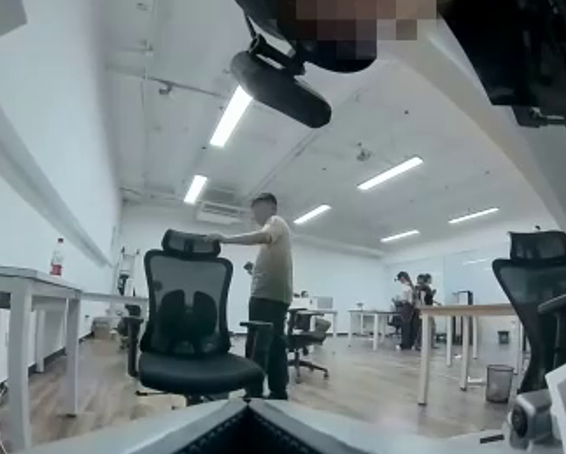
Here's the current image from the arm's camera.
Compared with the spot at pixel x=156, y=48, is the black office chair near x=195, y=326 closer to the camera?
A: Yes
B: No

A: Yes

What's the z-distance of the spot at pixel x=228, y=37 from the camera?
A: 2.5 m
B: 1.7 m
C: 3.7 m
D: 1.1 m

A: 2.5 m

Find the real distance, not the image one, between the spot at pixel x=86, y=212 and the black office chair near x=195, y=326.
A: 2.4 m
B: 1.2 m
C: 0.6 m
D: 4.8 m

A: 2.4 m

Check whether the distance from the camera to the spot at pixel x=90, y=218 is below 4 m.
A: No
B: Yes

B: Yes

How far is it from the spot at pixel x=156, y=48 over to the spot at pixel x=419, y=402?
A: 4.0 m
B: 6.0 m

A: 4.0 m

